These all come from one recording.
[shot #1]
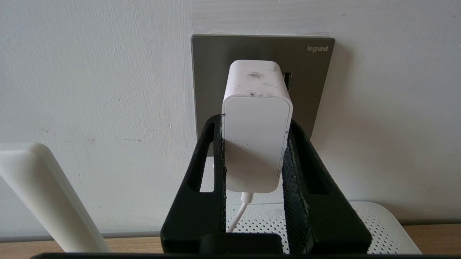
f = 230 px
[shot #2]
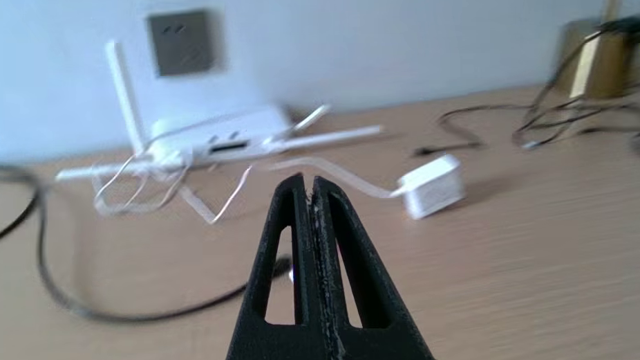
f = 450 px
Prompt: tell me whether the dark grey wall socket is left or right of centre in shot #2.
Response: left

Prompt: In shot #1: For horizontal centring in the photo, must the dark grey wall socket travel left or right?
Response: left

